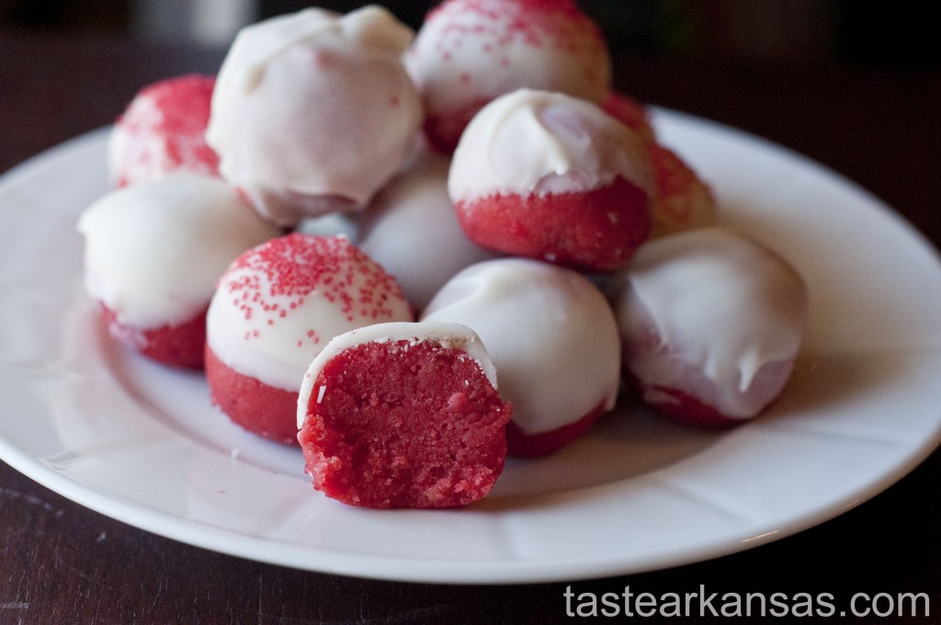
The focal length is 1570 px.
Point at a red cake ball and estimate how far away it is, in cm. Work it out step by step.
Location: (402, 417)
Opposite edges: (298, 415), (508, 419)
Size in the image = √((508 − 298)² + (419 − 415)²) = 210 px
Real size ≈ 3.5 cm
Distance = focal length × real size / size in the image = 1570 × 3.5 / 210 = 26.2 cm
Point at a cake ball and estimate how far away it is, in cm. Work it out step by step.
Location: (315, 111)
Opposite edges: (245, 194), (392, 17)
Size in the image = √((392 − 245)² + (194 − 17)²) = 230 px
Real size ≈ 4.4 cm
Distance = focal length × real size / size in the image = 1570 × 4.4 / 230 = 30.0 cm
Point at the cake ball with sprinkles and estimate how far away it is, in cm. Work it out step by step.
Location: (288, 323)
Opposite edges: (217, 404), (354, 246)
Size in the image = √((354 − 217)² + (404 − 246)²) = 209 px
Real size ≈ 3.8 cm
Distance = focal length × real size / size in the image = 1570 × 3.8 / 209 = 28.5 cm
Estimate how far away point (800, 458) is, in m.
0.277
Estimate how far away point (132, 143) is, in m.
0.340
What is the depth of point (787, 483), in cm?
26.8
